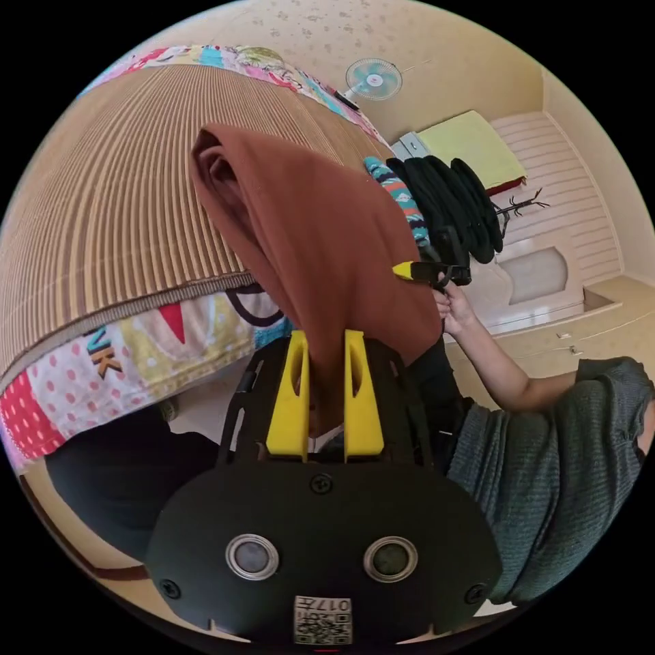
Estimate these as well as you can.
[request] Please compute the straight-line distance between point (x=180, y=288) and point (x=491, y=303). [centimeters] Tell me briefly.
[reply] From point (x=180, y=288) to point (x=491, y=303) it is 313.8 cm.
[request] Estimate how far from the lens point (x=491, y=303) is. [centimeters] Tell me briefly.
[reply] The depth of point (x=491, y=303) is 212.1 cm.
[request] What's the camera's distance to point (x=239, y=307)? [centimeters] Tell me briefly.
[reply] Looking through the camera, point (x=239, y=307) is about 19.8 cm away.
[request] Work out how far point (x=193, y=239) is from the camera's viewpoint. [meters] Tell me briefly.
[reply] Point (x=193, y=239) lies at roughly 0.157 m from the camera.
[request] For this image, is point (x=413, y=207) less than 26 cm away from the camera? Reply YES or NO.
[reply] NO
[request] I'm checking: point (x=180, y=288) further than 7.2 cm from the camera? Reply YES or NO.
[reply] YES
